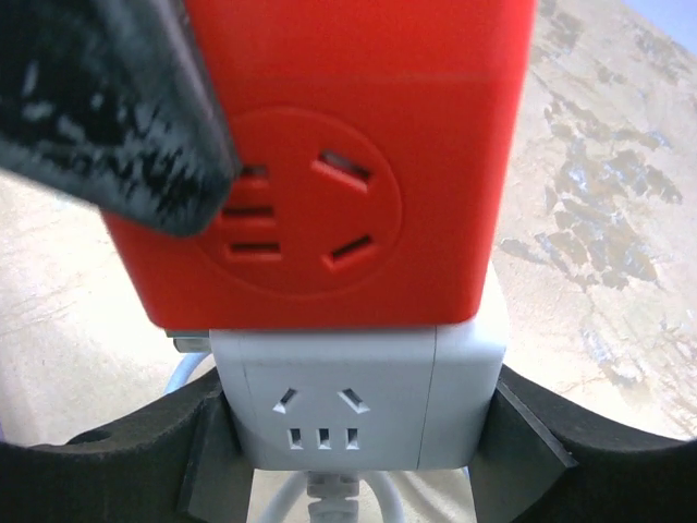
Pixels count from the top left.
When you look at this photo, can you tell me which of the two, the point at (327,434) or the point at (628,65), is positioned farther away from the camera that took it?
point at (628,65)
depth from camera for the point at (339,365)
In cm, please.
8.8
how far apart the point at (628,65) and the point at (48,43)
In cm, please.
49.8
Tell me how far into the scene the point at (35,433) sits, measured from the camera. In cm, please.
22.0
